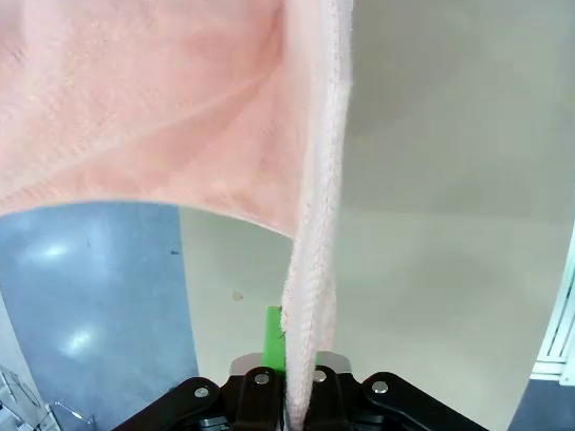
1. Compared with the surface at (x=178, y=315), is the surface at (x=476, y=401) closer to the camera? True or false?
True
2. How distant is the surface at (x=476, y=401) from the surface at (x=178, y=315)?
Roughly 164 cm
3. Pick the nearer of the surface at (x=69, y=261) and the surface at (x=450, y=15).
The surface at (x=450, y=15)
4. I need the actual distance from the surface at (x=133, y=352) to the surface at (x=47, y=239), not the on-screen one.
Roughly 93 cm
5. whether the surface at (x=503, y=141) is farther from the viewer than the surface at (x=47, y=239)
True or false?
False
